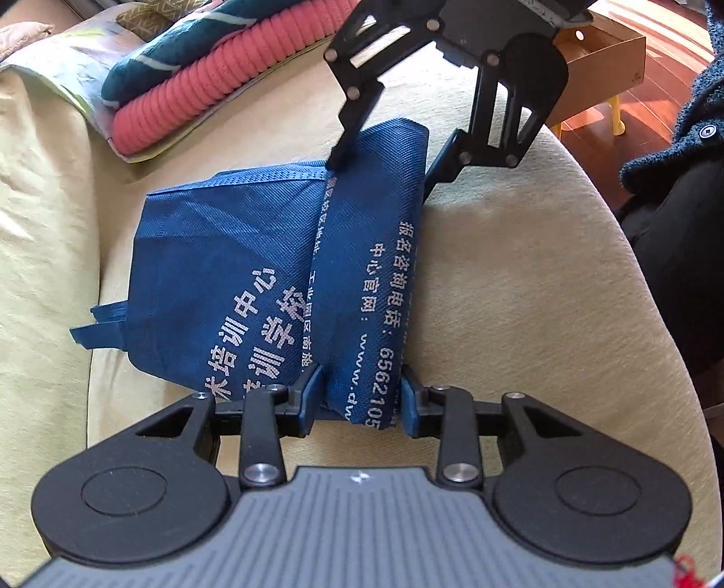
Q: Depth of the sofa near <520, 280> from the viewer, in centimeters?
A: 15.0
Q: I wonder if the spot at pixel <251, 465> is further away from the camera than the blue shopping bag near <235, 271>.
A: no
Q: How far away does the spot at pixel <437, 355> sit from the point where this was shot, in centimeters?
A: 15.3
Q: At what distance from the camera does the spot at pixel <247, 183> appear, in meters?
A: 0.182
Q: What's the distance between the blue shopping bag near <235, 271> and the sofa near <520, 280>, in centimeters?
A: 14.6
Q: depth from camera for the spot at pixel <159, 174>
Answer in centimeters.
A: 44.4
